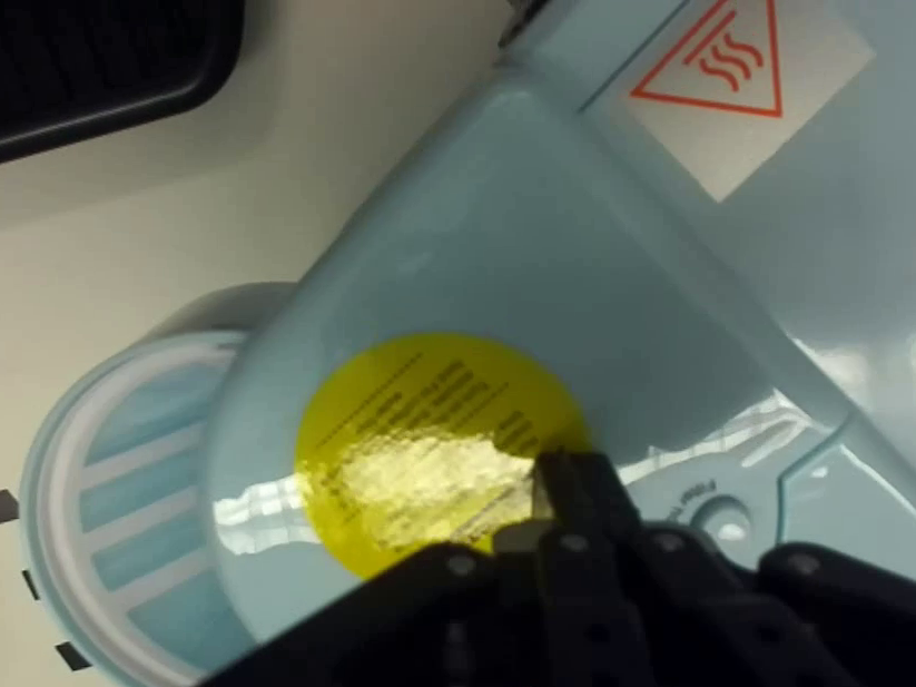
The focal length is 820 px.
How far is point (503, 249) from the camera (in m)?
0.16
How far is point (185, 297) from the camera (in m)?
0.38
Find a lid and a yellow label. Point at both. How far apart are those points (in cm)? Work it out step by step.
Lid: at (115, 527), depth ~ 22.5 cm
Yellow label: at (436, 413), depth ~ 17.4 cm
Offset across the image ~ 9.3 cm
Depth offset = 22.5 - 17.4 = 5.1 cm
Total distance = sqrt(offset across the image**2 + depth offset**2) = sqrt(9.3**2 + 5.1**2) = 10.6 cm
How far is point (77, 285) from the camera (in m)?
0.38
